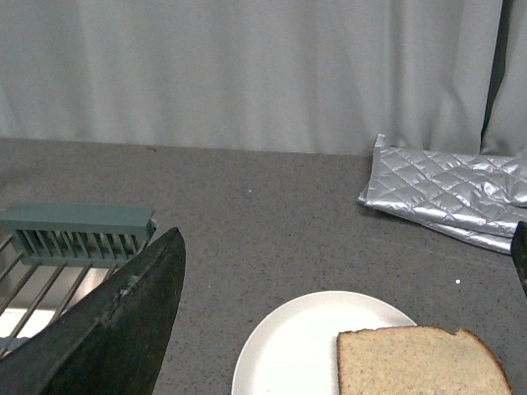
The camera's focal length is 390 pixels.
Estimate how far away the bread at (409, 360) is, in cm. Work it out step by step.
True size: about 13.4 cm
Endpoints: (337, 360), (496, 360)
Size in pixels = 496 - 337 = 159 px
Distance from the camera = focal length * true size / size in pixels = 390 * 13.4 / 159 = 32.9 cm
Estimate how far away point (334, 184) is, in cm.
58.9
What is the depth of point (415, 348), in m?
0.345
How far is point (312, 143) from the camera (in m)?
0.652
